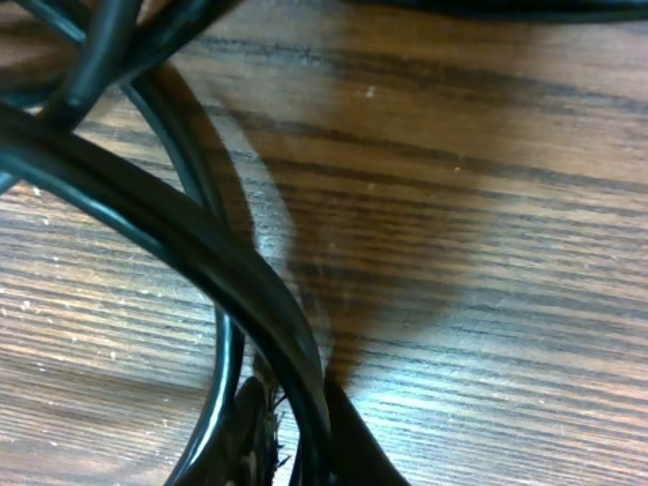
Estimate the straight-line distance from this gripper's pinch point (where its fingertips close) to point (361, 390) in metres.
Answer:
0.01

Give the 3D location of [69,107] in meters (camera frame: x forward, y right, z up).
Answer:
(0.059, -0.036, 0.019)

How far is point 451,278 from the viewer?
0.245 ft

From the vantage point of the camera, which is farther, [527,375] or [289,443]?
[289,443]

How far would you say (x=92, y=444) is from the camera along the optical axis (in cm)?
13.3

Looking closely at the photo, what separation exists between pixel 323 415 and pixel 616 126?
0.196 ft

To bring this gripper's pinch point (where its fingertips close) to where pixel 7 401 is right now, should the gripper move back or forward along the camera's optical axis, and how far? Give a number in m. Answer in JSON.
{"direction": "forward", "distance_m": 0.029}

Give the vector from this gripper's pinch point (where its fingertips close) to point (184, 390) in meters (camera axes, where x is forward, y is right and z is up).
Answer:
(0.011, -0.030, -0.002)

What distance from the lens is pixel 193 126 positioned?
0.210ft

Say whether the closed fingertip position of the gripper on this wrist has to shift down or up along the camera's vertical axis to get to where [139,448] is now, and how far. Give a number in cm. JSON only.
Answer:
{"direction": "down", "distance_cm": 2.8}

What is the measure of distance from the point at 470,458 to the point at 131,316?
8.5cm

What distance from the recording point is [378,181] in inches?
2.58

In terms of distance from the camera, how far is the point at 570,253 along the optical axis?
0.07 m

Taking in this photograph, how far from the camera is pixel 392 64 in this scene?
0.182 feet

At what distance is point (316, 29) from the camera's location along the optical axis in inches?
2.13

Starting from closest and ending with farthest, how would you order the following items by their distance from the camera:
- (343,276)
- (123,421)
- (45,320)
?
1. (343,276)
2. (45,320)
3. (123,421)

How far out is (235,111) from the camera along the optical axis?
0.06 m

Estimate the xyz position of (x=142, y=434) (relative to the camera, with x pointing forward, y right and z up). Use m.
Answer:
(0.123, -0.052, -0.055)

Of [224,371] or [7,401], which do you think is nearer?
[224,371]

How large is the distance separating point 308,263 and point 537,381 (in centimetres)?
5.1

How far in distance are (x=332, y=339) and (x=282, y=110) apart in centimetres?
4.7

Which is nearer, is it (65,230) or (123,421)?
(65,230)

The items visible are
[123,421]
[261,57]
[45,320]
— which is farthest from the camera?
[123,421]

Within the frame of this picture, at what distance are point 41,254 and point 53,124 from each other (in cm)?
3.6

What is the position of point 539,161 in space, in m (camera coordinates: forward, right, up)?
(0.060, 0.029, 0.011)

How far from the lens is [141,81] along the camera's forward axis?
59mm

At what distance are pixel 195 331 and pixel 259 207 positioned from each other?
37mm
